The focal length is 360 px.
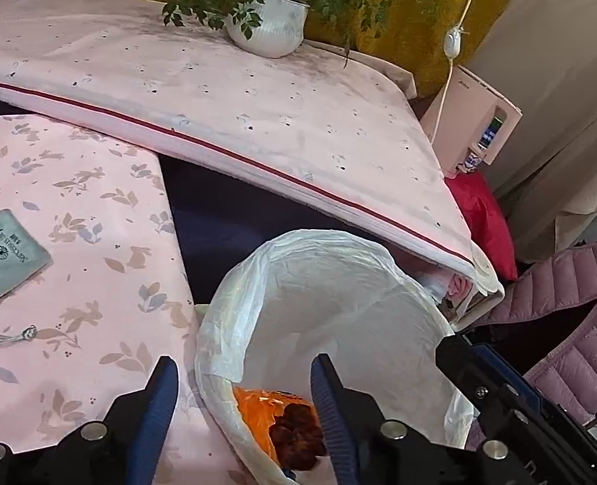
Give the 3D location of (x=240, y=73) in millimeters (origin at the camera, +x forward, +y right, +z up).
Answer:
(534, -86, 280)

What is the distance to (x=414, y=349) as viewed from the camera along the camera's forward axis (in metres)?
0.357

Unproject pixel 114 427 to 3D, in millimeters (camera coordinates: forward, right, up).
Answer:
(73, -46, -47)

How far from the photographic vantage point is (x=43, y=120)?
32.1 centimetres

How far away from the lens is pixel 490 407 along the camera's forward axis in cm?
11.7

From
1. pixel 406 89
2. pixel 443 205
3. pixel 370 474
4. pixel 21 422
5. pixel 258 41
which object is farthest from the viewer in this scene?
pixel 406 89

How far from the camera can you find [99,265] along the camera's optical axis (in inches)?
9.28

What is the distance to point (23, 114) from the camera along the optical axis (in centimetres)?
31.7

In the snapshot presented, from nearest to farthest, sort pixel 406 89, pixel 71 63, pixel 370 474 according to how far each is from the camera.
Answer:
pixel 370 474 < pixel 71 63 < pixel 406 89

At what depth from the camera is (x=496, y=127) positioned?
2.217 ft

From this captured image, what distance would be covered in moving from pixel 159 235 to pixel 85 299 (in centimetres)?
9.0

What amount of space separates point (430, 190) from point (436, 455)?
1.654ft

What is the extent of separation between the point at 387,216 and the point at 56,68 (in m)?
0.440

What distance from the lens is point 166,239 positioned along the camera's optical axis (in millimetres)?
285

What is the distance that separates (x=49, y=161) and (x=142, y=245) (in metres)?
0.149

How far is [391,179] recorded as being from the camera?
477 millimetres

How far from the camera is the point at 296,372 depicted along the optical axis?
1.466 ft

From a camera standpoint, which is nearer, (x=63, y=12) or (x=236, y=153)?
(x=236, y=153)

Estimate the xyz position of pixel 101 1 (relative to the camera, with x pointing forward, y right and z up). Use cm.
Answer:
(66.2, -47.3, 64.8)

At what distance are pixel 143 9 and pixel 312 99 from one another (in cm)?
52.5

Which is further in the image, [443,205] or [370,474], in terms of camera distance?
[443,205]

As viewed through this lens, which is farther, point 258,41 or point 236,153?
point 258,41

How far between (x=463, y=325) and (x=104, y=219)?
30.00 inches
